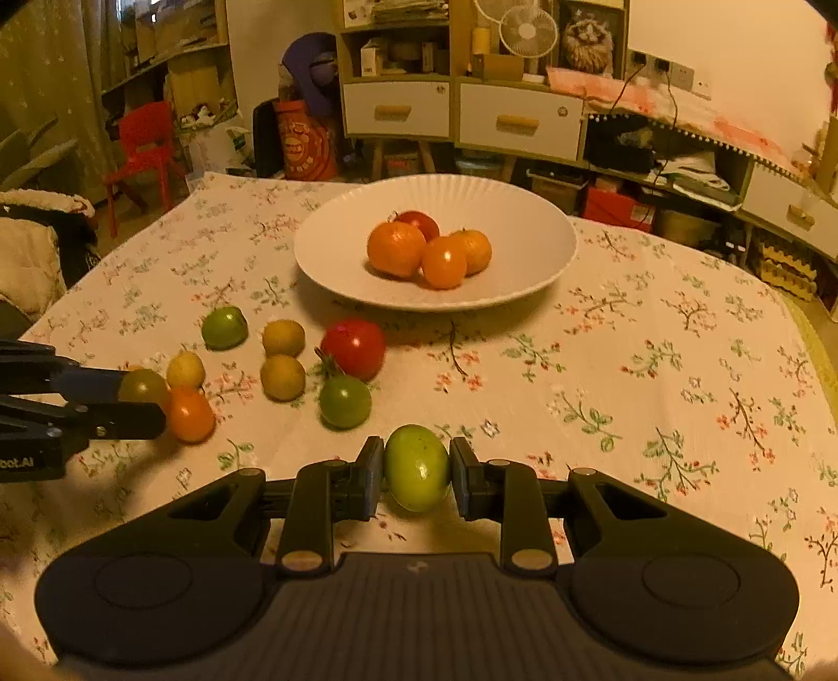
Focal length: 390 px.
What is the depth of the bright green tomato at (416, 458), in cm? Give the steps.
True size ≈ 3.3 cm
Edge pixels: (416, 424), (416, 513)
Apparent size = 513 − 424 = 89 px
Distance = focal length × true size ÷ apparent size = 390 × 3.3 ÷ 89 = 14.5 cm
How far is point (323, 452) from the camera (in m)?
0.19
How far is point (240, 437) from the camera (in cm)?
20.2
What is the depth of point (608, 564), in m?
0.05
